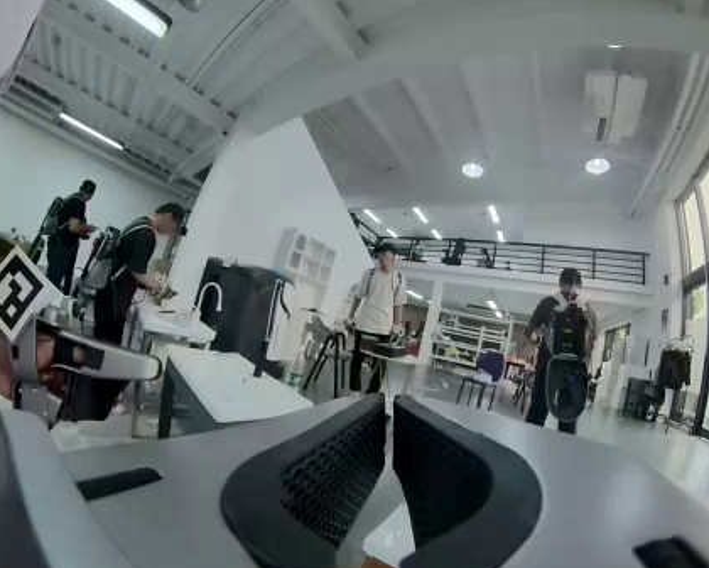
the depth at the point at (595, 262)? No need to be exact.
4.3 metres, roughly.

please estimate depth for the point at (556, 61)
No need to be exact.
2.7 metres, roughly.

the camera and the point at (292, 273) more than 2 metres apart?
Yes.

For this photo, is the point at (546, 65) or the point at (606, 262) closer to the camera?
The point at (546, 65) is nearer the lens.

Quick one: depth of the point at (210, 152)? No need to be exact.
Roughly 3.0 metres from the viewpoint.

